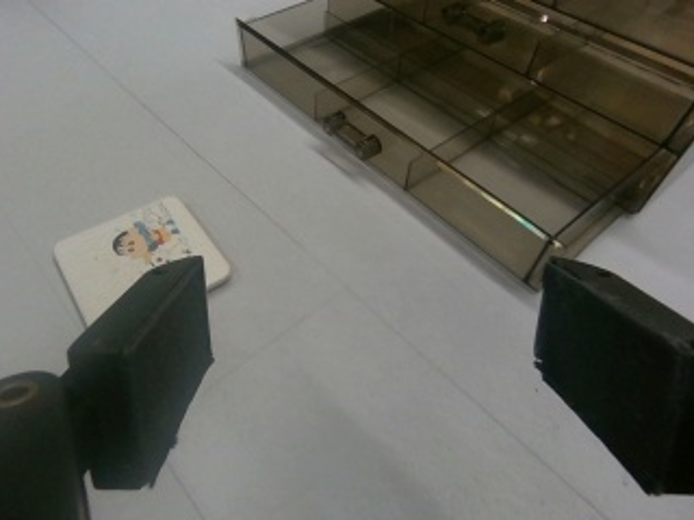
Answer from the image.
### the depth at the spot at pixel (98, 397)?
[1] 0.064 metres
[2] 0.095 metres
[1]

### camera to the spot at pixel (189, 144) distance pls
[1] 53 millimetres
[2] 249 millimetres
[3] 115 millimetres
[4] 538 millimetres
[2]

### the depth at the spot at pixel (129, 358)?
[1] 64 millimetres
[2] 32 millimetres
[1]

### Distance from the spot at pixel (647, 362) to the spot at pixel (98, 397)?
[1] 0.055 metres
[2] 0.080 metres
[2]

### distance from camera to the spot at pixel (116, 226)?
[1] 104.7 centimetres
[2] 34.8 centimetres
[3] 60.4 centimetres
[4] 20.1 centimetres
[4]

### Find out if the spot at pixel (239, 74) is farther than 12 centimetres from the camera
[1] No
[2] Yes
[2]

